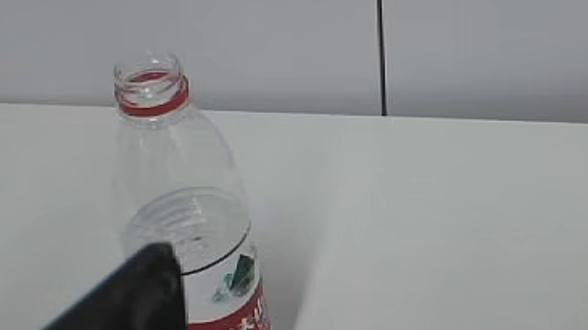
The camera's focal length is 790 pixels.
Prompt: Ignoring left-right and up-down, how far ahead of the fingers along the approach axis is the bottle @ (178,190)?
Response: The bottle @ (178,190): 0.224 m.

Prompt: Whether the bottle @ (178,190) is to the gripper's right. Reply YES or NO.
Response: NO

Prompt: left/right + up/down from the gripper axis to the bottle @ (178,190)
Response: Shift 0.095 m to the left and 0.108 m down.

